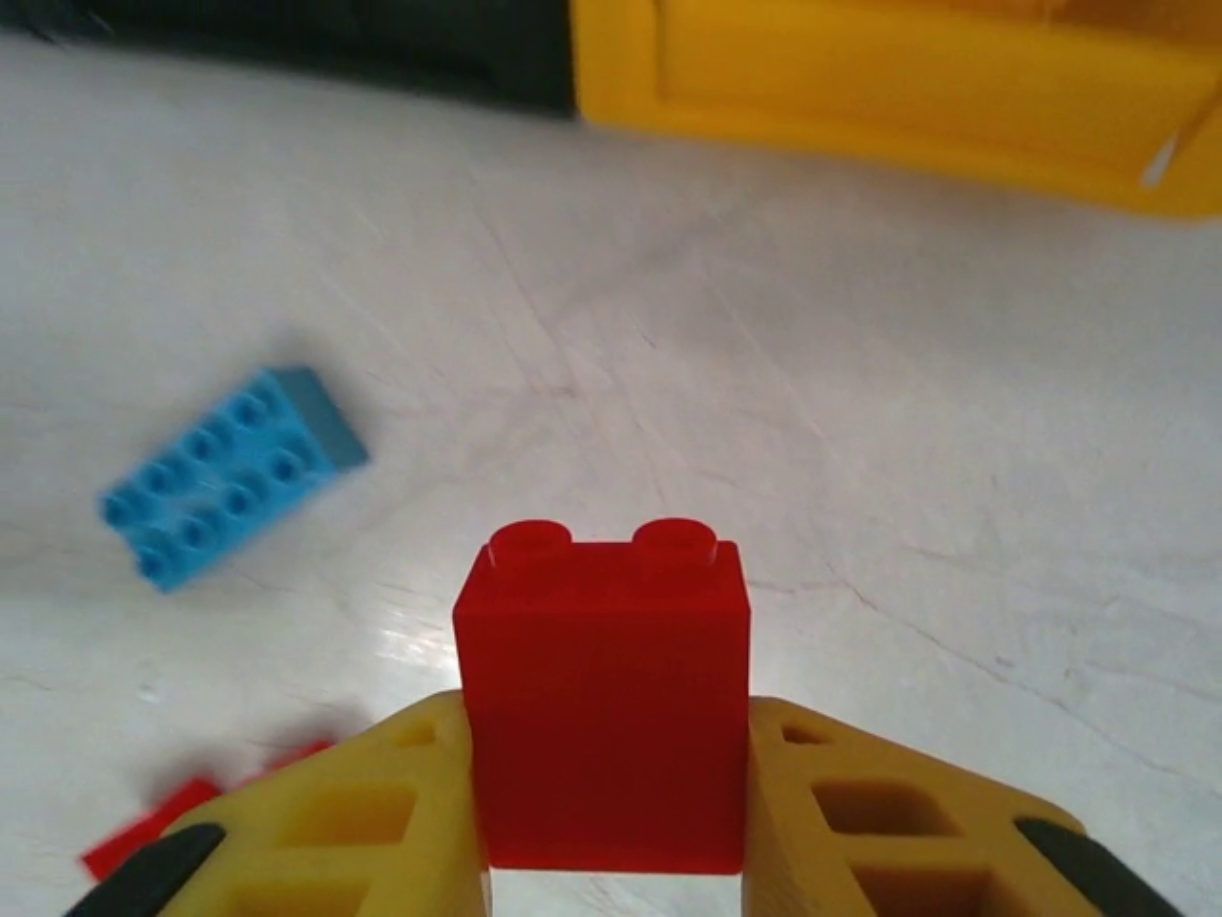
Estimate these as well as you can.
Q1. Teleop here, how wide is the blue lego @ x=277, y=440 so I can set the jaws, in cm?
A1. 3.0 centimeters

Q2. Teleop here, how wide is the red lego @ x=600, y=650 so I can set the jaws, in cm?
A2. 3.1 centimeters

Q3. How far do you reckon the yellow container @ x=1089, y=100 is from the red lego @ x=600, y=650, in cm?
A3. 12.1 centimeters

Q4. The blue lego @ x=277, y=440 — depth, in cm?
A4. 18.3 centimeters

